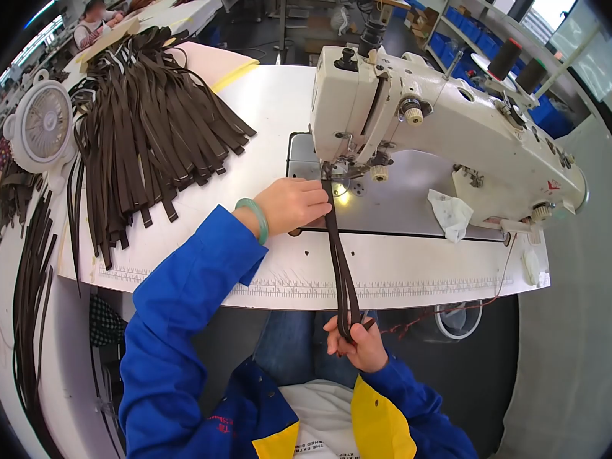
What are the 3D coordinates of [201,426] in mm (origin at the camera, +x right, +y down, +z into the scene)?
(-119, 214, 170)

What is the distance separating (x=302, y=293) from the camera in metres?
0.316

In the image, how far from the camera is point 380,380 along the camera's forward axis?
29.0 centimetres

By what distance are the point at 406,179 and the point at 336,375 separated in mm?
424

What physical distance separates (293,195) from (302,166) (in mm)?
117

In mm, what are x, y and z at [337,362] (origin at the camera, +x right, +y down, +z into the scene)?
(68, 289, 449)

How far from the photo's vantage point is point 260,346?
1.547 feet

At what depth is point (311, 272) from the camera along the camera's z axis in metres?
0.325

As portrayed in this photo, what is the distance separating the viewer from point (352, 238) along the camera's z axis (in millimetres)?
346

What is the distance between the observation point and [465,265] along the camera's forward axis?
34.5cm

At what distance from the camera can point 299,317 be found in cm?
50.8

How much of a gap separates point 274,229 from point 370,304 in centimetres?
17.4

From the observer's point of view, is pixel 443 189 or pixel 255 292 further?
pixel 443 189

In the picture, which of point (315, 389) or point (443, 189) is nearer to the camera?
point (315, 389)

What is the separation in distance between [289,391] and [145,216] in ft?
1.311

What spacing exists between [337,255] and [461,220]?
0.822 feet

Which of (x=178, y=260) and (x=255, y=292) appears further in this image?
(x=255, y=292)

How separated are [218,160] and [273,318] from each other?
0.359m

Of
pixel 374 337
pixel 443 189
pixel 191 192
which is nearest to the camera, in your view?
pixel 374 337

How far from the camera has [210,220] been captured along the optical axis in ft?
0.941

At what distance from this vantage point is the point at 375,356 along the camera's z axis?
27.8 cm

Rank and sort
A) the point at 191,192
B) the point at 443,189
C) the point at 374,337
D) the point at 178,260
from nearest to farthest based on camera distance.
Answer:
the point at 178,260
the point at 374,337
the point at 191,192
the point at 443,189

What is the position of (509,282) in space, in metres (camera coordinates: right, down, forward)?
(0.426, 0.106, 0.342)
